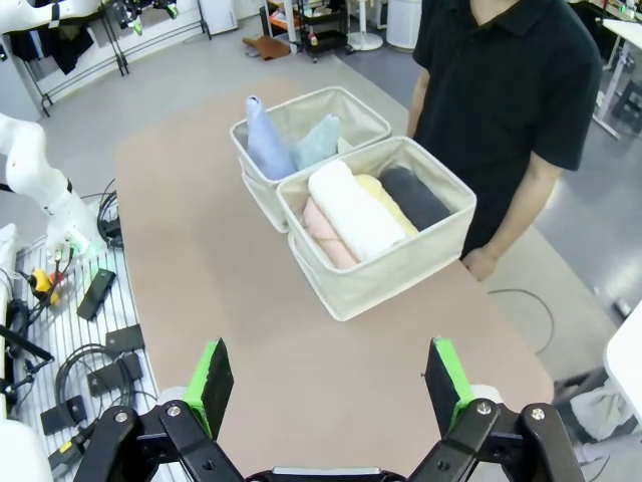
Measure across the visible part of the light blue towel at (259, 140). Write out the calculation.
Real size ≈ 6.7 cm
Edge pixels: (248, 147), (277, 131)
Size in the image = √((277 − 248)² + (147 − 131)²) = 33 px
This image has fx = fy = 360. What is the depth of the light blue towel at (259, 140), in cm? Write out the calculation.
Distance from the camera = focal length × real size / size in the image = 360 × 6.7 / 33 = 73.1 cm
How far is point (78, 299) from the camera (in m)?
0.844
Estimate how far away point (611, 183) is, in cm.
191.2
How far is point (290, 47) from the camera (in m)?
3.045
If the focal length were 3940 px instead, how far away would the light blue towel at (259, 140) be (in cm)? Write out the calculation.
Distance from the camera = focal length × real size / size in the image = 3940 × 6.7 / 33 = 799.9 cm
